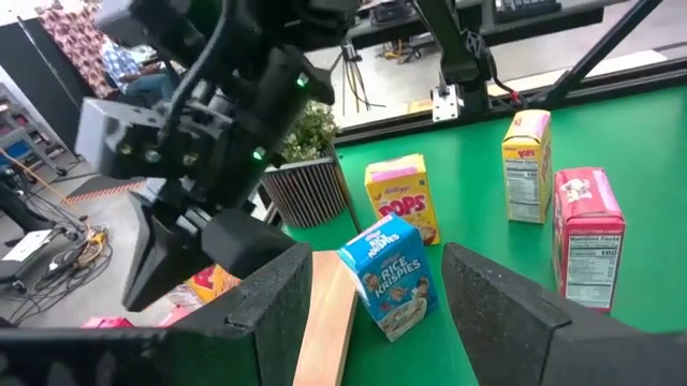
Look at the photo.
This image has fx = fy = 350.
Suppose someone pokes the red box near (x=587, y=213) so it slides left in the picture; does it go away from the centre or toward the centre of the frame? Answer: toward the centre
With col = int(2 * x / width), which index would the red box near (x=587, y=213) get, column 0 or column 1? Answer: column 1
